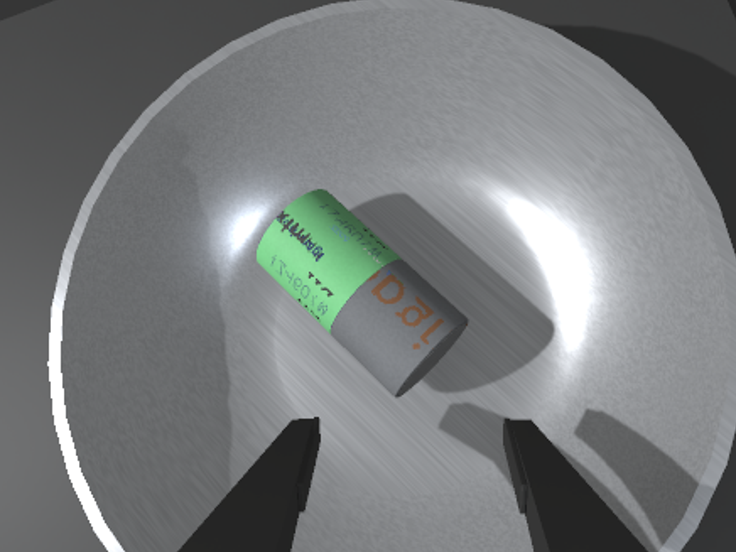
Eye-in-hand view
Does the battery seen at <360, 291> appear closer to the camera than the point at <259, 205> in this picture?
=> Yep
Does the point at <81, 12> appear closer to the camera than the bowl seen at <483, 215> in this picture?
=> Nope
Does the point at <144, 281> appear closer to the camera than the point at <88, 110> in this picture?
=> Yep
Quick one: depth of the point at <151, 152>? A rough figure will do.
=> The point at <151, 152> is at a depth of 17 cm.
